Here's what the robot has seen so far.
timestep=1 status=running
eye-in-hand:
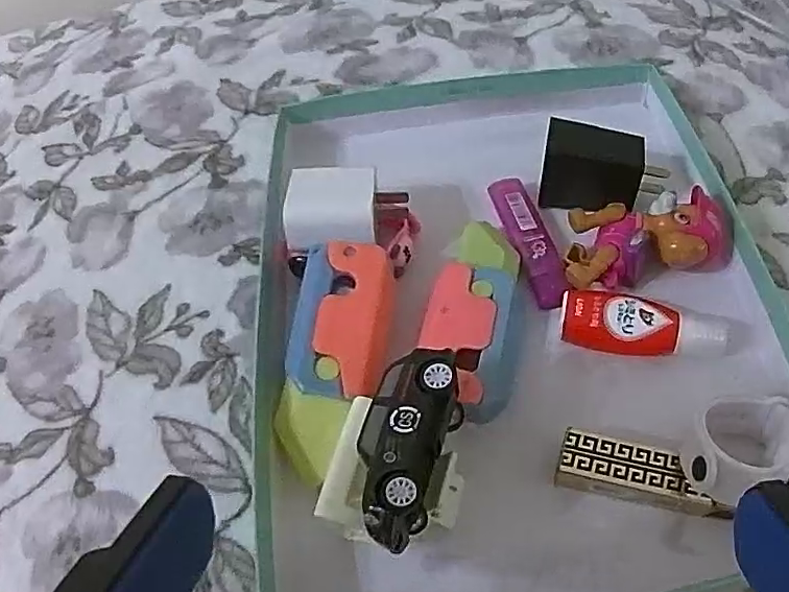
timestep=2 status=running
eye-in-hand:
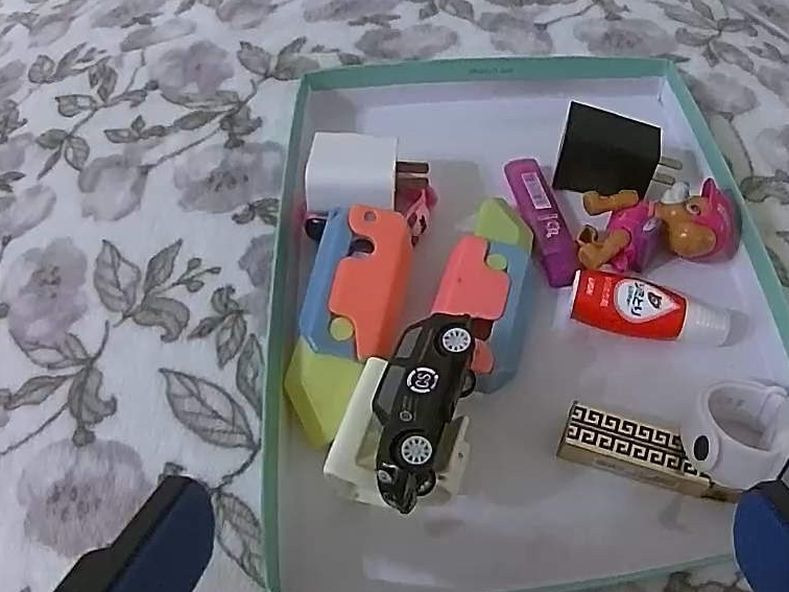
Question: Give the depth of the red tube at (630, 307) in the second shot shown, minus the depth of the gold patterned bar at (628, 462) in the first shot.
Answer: 4cm.

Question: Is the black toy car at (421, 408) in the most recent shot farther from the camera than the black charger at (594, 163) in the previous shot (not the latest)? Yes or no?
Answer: No.

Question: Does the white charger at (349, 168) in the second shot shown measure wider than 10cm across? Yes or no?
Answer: No.

